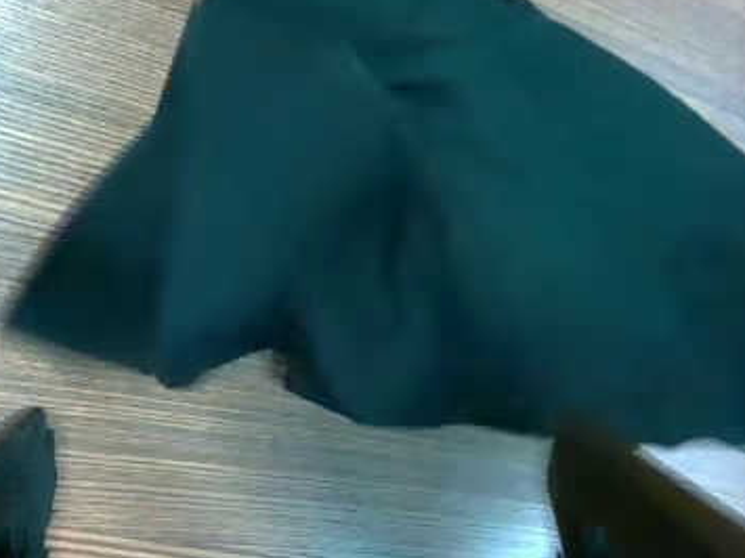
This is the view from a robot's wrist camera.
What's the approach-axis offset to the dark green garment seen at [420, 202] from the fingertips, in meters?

about 0.207 meters

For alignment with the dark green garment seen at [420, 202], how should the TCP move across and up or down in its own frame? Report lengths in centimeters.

5.1 centimeters to the right, 6.5 centimeters down

